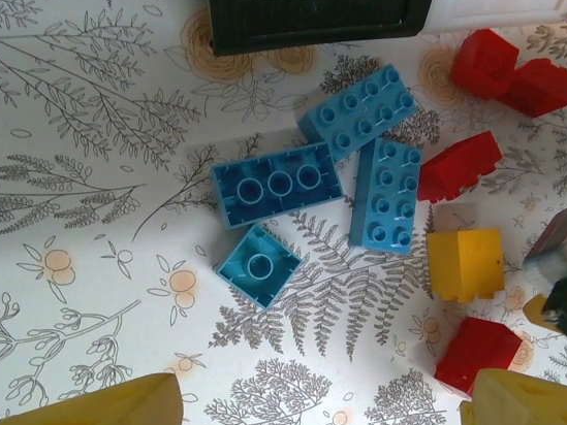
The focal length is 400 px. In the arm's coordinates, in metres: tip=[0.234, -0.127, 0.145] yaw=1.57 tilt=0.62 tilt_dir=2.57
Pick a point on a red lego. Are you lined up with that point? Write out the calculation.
Red lego: pixel (484, 344)
Where the gripper would land if it went straight down: (237, 321)
Error right in the image ≈ 0.142 m
Error up in the image ≈ -0.019 m
Image right, in the arm's axes = (cos(yaw), sin(yaw)) = (cos(1.57), sin(1.57)) = (0.001, 1.000)
Image up, in the arm's axes = (-sin(yaw), cos(yaw)) = (-1.000, 0.001)
Move = error right × image right + error up × image up = 0.142 × (0.001, 1.000) + (-0.019) × (-1.000, 0.001) = (0.019, 0.142) m
Goal = tip + move = (0.234, -0.127) + (0.019, 0.142) = (0.253, 0.015) m
Distance to move = √(0.019² + 0.142²) = 0.143 m
Lined up (within 0.02 m)? 0.143 ≥ 0.02, so no
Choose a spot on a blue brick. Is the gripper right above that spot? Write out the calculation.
Blue brick: pixel (372, 106)
Where the gripper would land if it went straight down: (237, 321)
Error right in the image ≈ 0.073 m
Error up in the image ≈ 0.119 m
Image right, in the arm's axes = (cos(yaw), sin(yaw)) = (cos(1.57), sin(1.57)) = (0.001, 1.000)
Image up, in the arm's axes = (-sin(yaw), cos(yaw)) = (-1.000, 0.001)
Move = error right × image right + error up × image up = 0.073 × (0.001, 1.000) + 0.119 × (-1.000, 0.001) = (-0.119, 0.073) m
Goal = tip + move = (0.234, -0.127) + (-0.119, 0.073) = (0.115, -0.054) m
Distance to move = √((-0.119)² + 0.073²) = 0.140 m
Lined up (within 0.02 m)? 0.140 ≥ 0.02, so no
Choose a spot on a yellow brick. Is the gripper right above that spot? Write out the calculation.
Yellow brick: pixel (466, 266)
Where the gripper would land if it went straight down: (237, 321)
Error right in the image ≈ 0.127 m
Error up in the image ≈ 0.027 m
Image right, in the arm's axes = (cos(yaw), sin(yaw)) = (cos(1.57), sin(1.57)) = (0.001, 1.000)
Image up, in the arm's axes = (-sin(yaw), cos(yaw)) = (-1.000, 0.001)
Move = error right × image right + error up × image up = 0.127 × (0.001, 1.000) + 0.027 × (-1.000, 0.001) = (-0.027, 0.127) m
Goal = tip + move = (0.234, -0.127) + (-0.027, 0.127) = (0.207, 0.000) m
Distance to move = √((-0.027)² + 0.127²) = 0.130 m
Lined up (within 0.02 m)? 0.130 ≥ 0.02, so no
